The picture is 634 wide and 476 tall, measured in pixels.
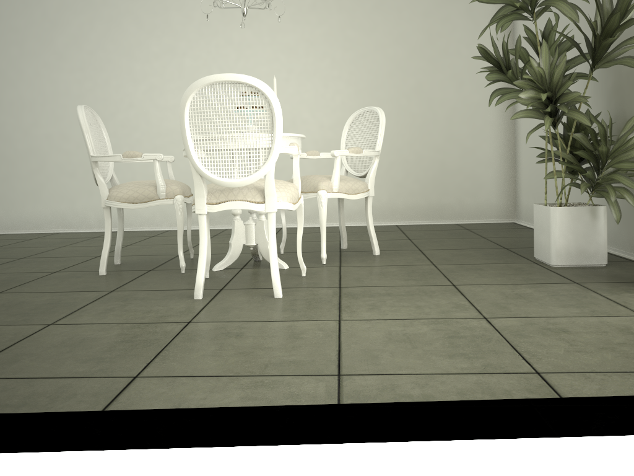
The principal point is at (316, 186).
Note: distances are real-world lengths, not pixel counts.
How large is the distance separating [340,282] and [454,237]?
1.99m

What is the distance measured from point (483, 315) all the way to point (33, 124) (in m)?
5.37

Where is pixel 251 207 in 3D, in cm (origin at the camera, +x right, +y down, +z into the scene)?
(-32, 10, 264)

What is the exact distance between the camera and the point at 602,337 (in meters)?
1.91

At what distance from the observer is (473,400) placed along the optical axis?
1.66 meters

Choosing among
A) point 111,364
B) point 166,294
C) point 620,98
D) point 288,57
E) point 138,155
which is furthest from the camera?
point 288,57

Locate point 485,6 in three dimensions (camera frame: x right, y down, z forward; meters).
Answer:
(1.74, -1.86, 5.65)

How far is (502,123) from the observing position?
5.68 m

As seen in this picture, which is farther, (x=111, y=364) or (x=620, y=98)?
(x=620, y=98)

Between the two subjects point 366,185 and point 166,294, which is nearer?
point 166,294

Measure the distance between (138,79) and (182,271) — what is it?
320 centimetres

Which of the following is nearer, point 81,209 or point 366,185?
point 366,185

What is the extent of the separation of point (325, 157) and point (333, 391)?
2737mm

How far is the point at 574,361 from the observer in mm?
1688

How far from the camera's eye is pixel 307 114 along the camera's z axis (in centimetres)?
577

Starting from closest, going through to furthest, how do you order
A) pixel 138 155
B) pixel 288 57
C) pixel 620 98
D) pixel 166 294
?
pixel 166 294
pixel 138 155
pixel 620 98
pixel 288 57

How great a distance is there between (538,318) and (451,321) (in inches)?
13.8

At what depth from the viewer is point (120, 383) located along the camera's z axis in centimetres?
161

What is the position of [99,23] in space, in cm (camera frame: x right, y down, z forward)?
(-232, -174, 583)

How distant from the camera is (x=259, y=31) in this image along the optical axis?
227 inches

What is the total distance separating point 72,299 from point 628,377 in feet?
7.87

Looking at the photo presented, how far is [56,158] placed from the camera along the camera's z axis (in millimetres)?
5905

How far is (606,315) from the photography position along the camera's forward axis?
7.17 ft
